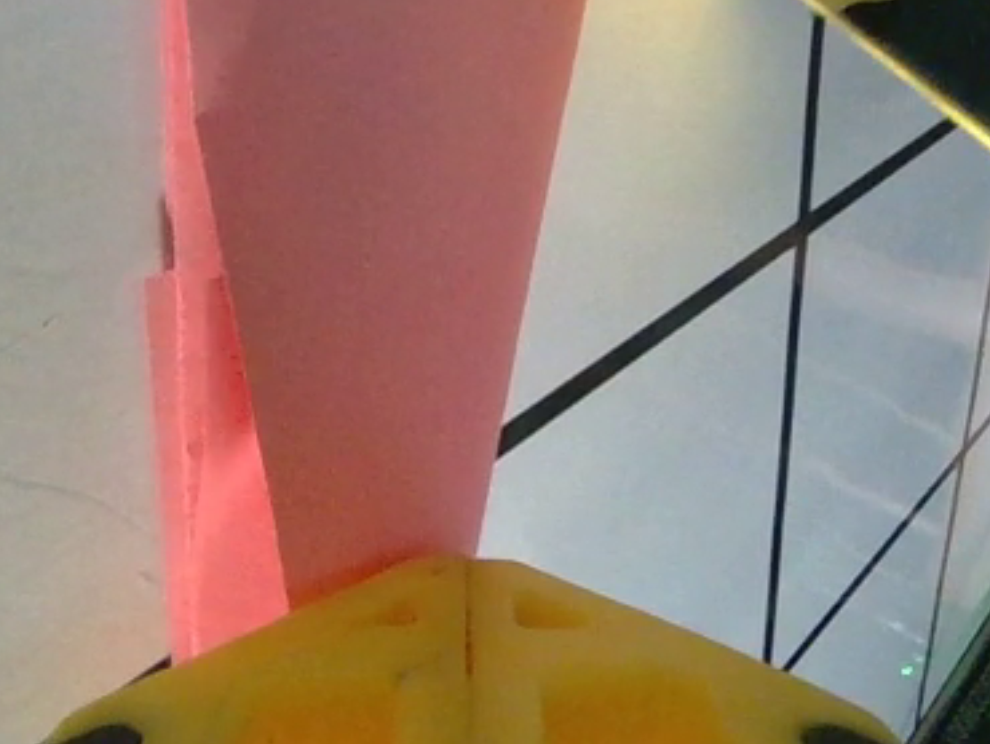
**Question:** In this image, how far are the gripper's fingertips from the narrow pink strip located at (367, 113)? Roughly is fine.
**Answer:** 4 cm

